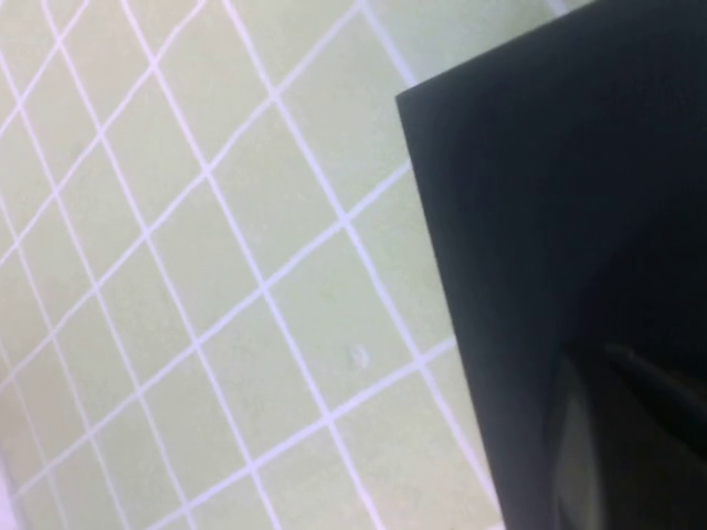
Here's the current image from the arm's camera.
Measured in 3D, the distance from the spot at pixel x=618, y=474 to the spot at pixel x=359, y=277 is six inches.
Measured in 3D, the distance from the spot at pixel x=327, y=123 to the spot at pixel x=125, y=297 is five inches.
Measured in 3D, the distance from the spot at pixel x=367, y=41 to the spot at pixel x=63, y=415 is nine inches.
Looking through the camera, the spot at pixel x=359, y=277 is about nine inches away.
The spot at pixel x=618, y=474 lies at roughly three inches from the camera.
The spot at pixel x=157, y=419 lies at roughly eleven inches from the camera.
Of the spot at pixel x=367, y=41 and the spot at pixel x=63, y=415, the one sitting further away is the spot at pixel x=63, y=415.
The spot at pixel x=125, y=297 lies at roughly twelve inches from the camera.
